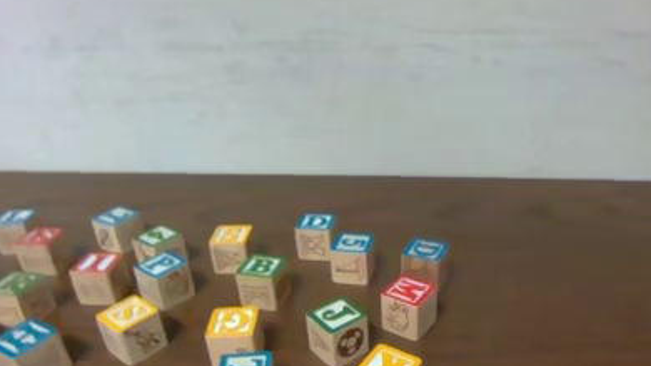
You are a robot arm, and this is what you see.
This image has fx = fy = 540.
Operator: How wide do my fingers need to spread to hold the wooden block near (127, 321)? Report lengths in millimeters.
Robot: 40 mm
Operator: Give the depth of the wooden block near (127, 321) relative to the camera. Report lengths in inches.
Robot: 13.7 in
